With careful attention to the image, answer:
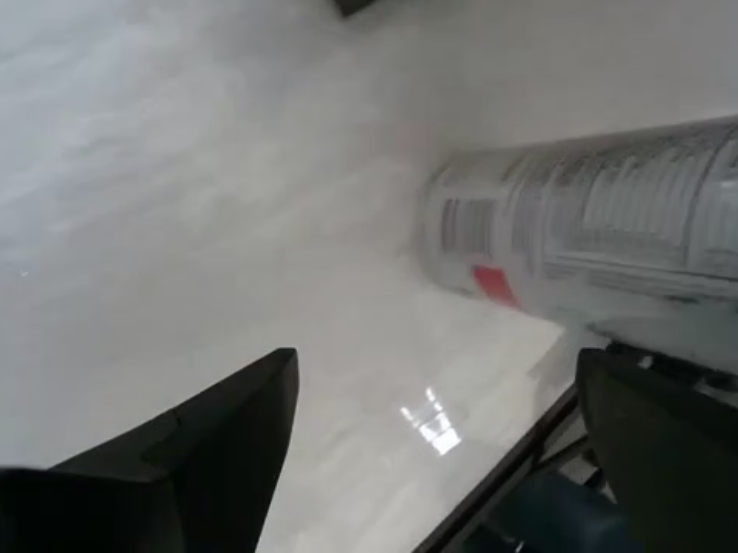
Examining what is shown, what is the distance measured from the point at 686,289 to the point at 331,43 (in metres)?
0.13

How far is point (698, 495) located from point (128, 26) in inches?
6.60

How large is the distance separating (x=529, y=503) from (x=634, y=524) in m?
0.17

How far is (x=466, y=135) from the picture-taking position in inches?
7.65

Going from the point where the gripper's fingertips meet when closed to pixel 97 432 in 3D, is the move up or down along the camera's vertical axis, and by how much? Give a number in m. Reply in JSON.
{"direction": "down", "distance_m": 0.027}

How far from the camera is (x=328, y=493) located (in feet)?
0.62

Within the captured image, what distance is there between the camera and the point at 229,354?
6.53 inches

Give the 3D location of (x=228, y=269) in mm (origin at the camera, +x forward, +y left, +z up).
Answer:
(162, 45, 2)

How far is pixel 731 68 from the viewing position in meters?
0.26

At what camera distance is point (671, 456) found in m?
0.07

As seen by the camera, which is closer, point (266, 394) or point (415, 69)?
point (266, 394)

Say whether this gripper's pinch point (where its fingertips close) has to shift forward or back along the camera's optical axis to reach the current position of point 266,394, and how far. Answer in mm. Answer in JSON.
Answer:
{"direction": "back", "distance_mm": 24}

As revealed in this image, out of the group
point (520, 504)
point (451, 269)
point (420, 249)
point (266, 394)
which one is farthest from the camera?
point (520, 504)

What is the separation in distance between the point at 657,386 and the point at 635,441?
0.033 ft

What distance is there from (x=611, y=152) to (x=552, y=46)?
11.5cm

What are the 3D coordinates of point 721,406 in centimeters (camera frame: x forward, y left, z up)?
(7.3, -5.4, -2.0)

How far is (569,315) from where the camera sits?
0.423 feet

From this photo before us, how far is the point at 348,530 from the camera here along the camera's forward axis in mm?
195

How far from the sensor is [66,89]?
0.447ft

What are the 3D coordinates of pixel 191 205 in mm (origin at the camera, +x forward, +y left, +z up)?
(154, 54, 22)

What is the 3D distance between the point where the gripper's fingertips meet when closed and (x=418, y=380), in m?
0.10

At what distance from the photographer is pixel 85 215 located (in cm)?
14.2

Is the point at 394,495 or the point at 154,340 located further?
the point at 394,495

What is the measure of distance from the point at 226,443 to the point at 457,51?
0.17 meters

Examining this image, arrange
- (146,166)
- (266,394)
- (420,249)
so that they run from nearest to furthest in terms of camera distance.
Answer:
1. (266,394)
2. (146,166)
3. (420,249)

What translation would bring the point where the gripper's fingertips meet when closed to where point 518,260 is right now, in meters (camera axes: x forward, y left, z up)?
(0.027, -0.027, 0.025)
